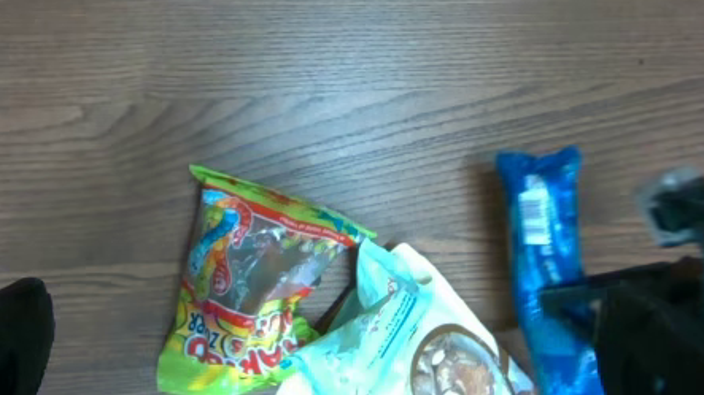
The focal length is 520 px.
How far sideways must you move the gripper to be aligned with the blue packet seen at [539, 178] (m)?
right: 0.160 meters
I want to know how far the blue packet is from the camera. (Unit: m)
0.372 meters
